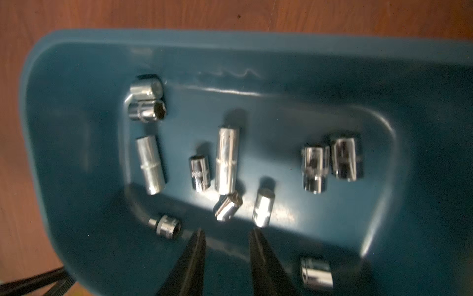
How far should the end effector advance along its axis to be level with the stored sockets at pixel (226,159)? Close to 5 centimeters.
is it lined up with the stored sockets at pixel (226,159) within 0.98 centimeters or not No
